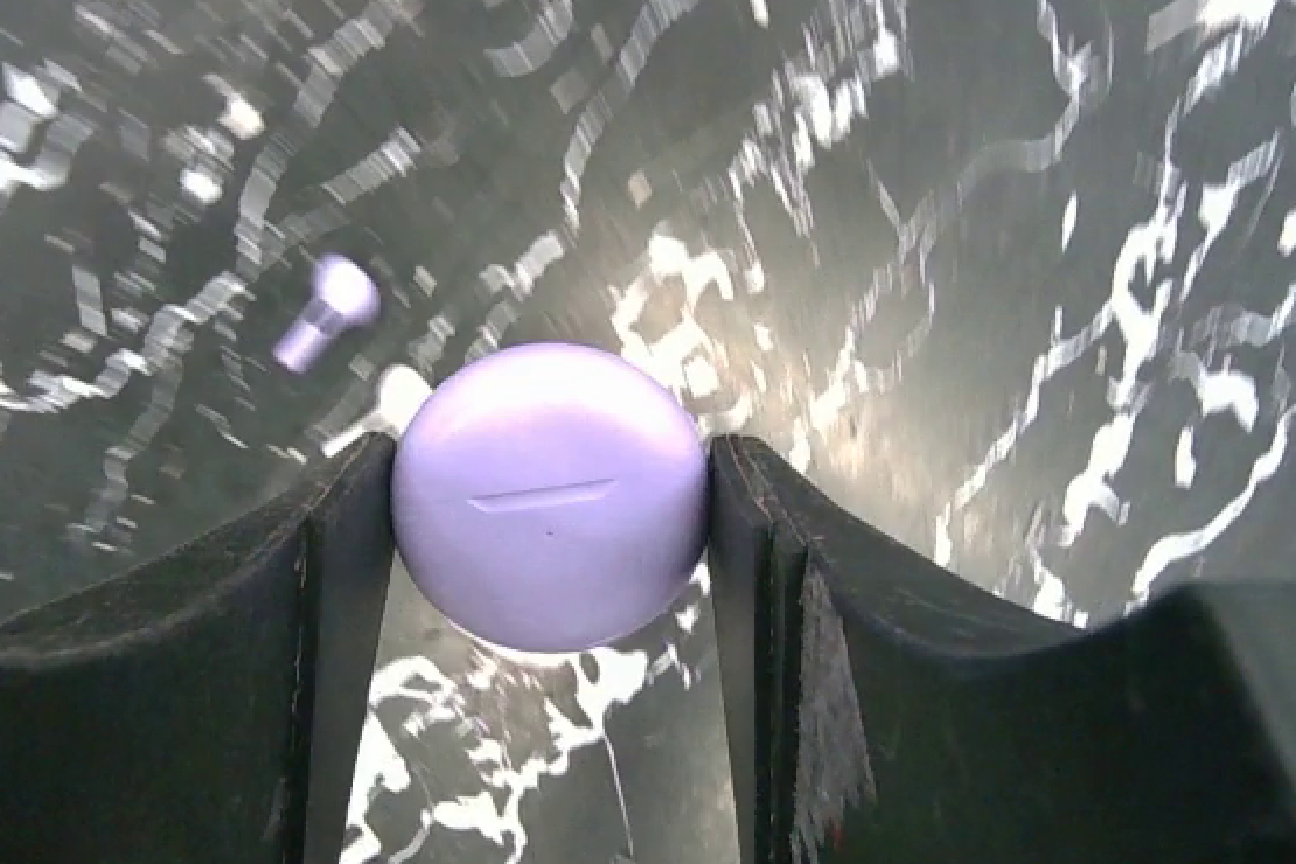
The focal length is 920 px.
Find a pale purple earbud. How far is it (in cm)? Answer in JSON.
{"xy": [349, 302], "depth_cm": 24.0}
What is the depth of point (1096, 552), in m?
0.239
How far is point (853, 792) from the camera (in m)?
0.073
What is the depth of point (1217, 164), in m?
0.243
